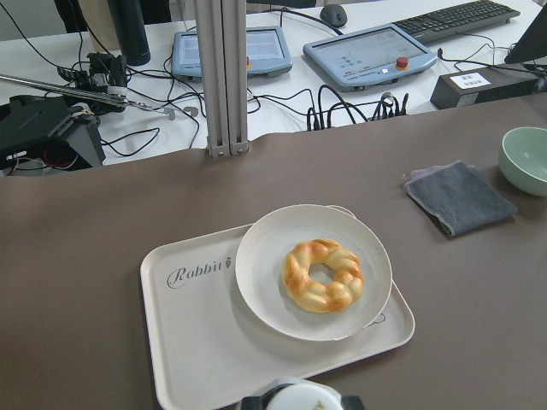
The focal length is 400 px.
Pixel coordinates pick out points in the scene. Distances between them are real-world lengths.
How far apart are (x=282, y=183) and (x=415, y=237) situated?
21.7cm

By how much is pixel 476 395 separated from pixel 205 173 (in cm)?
47.2

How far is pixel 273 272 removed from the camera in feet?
1.72

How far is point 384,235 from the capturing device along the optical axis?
22.63 inches

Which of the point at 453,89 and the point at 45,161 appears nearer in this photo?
the point at 45,161

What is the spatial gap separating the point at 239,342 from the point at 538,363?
350 millimetres

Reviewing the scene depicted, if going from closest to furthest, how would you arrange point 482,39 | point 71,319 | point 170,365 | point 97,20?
point 170,365 → point 71,319 → point 97,20 → point 482,39

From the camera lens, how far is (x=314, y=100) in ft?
3.13

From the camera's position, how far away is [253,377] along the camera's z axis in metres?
0.44

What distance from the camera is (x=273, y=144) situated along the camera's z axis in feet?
2.26

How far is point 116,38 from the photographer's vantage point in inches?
40.20

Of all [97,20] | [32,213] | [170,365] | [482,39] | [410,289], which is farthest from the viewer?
[482,39]

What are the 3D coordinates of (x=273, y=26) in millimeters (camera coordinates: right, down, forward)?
(-2, -510, 1123)

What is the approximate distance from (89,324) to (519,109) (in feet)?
2.75

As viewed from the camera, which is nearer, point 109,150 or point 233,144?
point 233,144

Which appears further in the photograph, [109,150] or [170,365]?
[109,150]

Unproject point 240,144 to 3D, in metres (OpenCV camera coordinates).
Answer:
(-0.055, -0.104, 0.658)

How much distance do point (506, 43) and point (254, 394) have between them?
1232 mm

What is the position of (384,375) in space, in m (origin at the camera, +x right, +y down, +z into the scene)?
(0.124, 0.190, 0.448)

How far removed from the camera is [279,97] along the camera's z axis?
95.7 cm

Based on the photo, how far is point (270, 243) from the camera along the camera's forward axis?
54.9 centimetres

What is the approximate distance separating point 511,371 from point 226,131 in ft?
1.64

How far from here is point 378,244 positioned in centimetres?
53.1
